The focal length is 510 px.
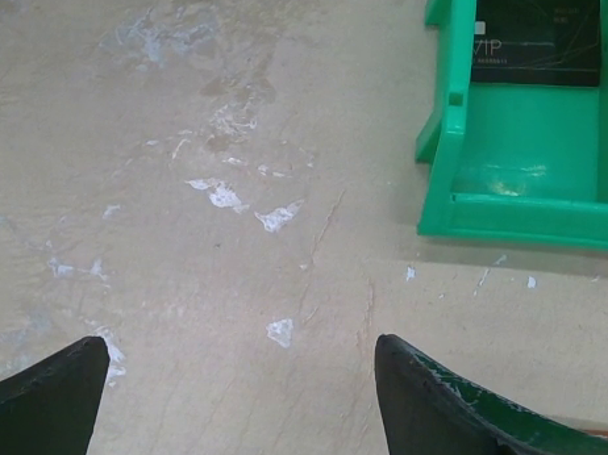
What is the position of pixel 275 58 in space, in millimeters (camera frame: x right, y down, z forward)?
(-19, -110, 340)

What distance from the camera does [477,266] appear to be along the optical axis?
313 mm

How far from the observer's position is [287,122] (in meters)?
0.33

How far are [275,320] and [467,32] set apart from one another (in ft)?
0.60

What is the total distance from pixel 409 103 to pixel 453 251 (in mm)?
98

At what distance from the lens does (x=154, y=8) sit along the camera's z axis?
1.144ft

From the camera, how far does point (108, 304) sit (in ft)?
1.02

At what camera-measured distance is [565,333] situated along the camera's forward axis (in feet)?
1.00

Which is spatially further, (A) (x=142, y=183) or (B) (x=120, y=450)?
(A) (x=142, y=183)

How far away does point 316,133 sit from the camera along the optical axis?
0.33 metres

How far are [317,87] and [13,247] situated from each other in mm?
222

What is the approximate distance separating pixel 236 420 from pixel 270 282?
0.09 m

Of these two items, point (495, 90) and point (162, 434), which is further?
point (495, 90)

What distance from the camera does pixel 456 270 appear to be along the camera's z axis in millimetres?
312

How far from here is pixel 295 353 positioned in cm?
30.3

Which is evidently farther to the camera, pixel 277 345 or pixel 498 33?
pixel 498 33

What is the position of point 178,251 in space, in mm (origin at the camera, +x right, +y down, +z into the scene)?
(-79, 15, 316)
